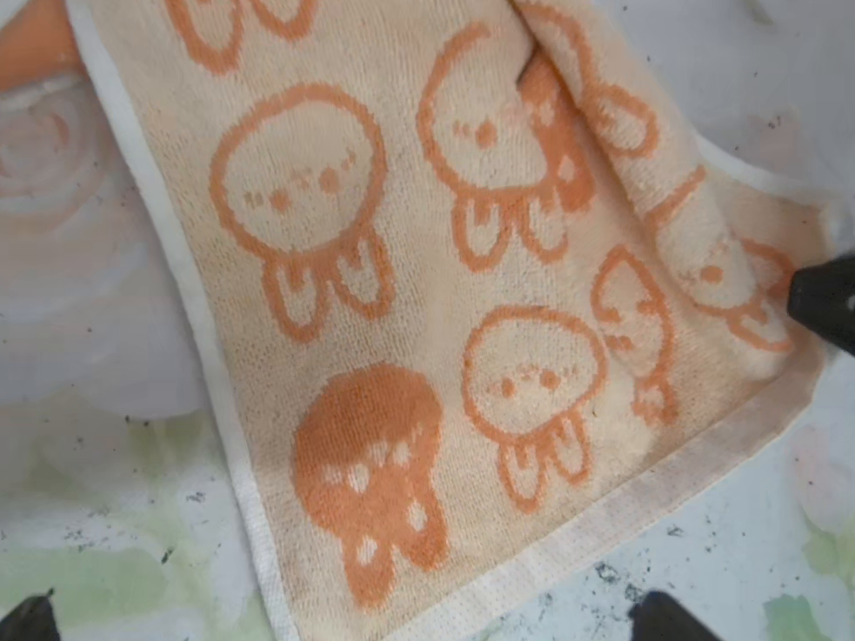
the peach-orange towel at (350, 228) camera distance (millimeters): 173
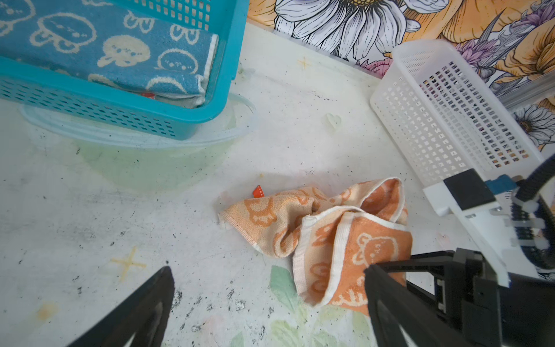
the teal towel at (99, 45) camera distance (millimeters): 236
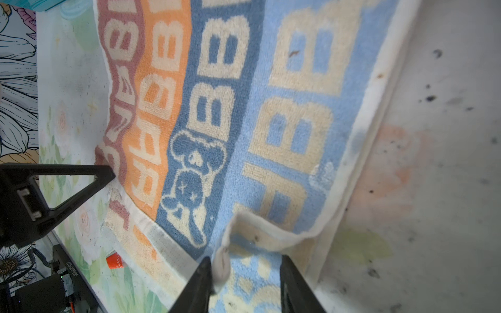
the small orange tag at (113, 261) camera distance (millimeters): 236
